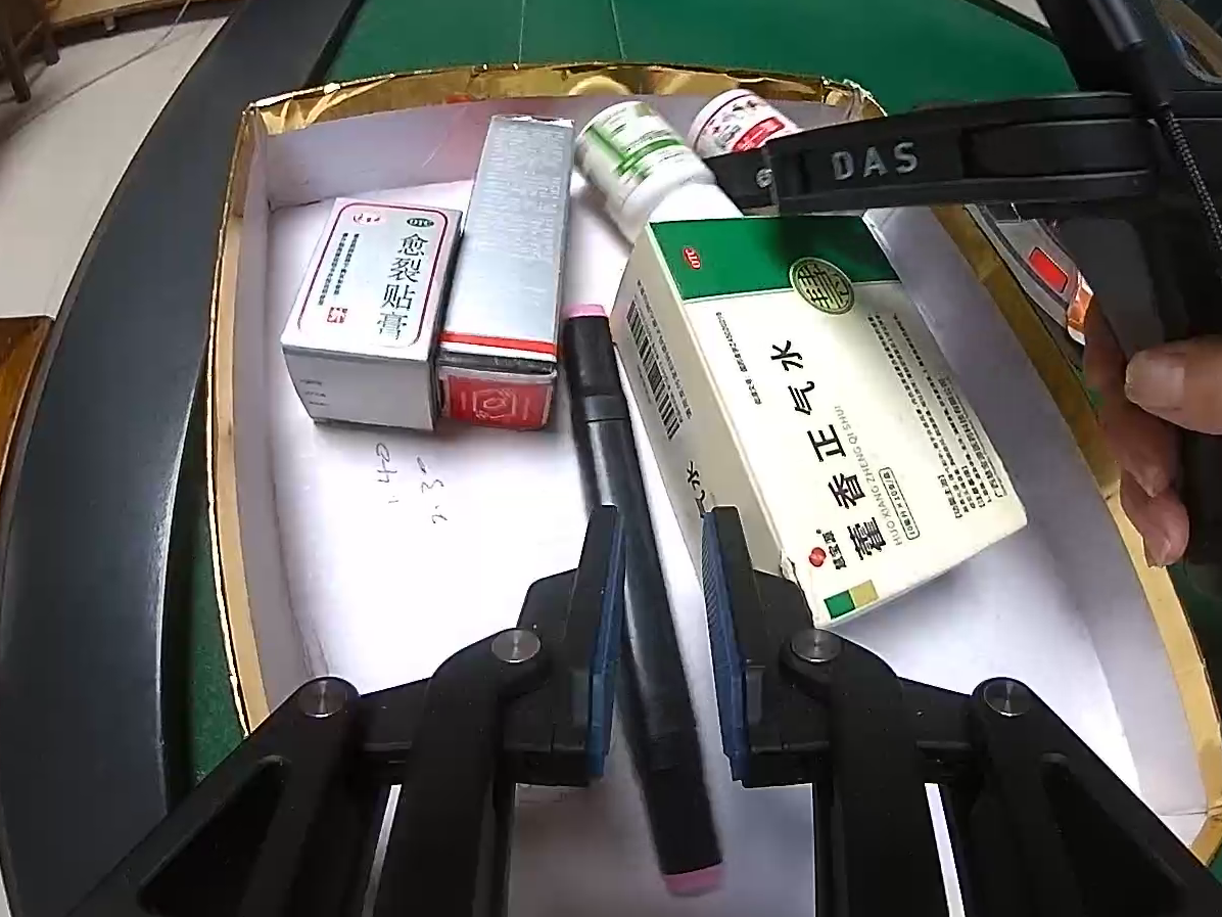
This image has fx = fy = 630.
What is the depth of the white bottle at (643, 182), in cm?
19.1
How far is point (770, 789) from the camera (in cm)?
12.8
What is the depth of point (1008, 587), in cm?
17.3
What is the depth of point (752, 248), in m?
0.15
